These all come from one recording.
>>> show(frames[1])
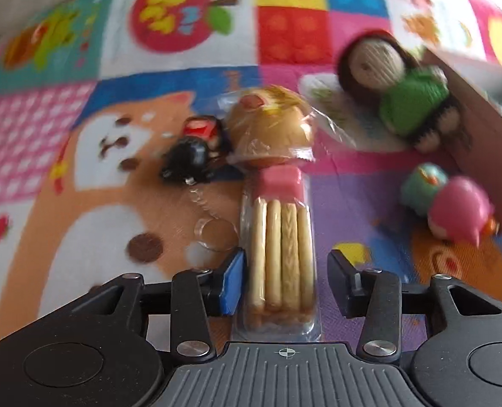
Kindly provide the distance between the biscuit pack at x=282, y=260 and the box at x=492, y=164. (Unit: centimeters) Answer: 18.7
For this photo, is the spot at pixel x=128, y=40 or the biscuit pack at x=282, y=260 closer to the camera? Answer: biscuit pack at x=282, y=260
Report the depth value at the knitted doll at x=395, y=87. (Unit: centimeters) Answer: 24.6
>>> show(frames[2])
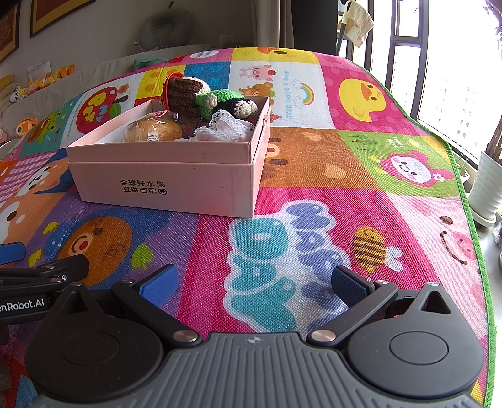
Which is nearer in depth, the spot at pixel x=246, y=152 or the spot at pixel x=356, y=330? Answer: spot at pixel x=356, y=330
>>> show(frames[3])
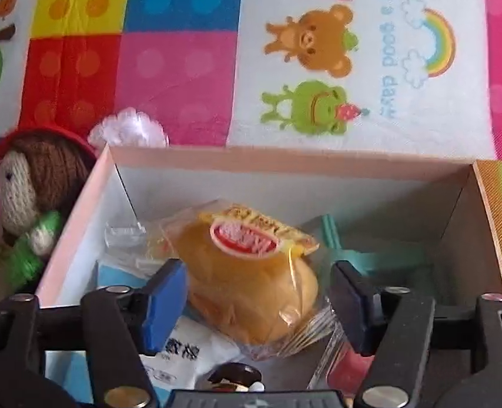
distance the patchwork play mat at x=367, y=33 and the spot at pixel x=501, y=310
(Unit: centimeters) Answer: 27.6
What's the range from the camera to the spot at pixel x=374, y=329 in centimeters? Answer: 9.7
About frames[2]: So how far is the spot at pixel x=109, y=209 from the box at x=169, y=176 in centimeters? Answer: 9.0
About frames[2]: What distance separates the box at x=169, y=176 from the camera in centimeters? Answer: 18.2
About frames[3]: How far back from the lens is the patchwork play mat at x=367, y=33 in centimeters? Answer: 30.7
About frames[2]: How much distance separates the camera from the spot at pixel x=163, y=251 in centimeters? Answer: 17.0
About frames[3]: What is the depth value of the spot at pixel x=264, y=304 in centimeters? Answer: 17.6
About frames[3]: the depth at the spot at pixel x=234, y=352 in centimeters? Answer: 18.1
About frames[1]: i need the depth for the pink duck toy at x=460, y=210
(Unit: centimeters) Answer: 16.4
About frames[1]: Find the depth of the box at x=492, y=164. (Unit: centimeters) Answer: 19.0
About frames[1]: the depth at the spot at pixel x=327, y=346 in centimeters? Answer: 6.2
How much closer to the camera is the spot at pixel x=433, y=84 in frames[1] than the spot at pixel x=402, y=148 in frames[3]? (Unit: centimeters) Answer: 7.9
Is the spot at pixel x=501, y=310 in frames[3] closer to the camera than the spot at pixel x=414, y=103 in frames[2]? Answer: Yep
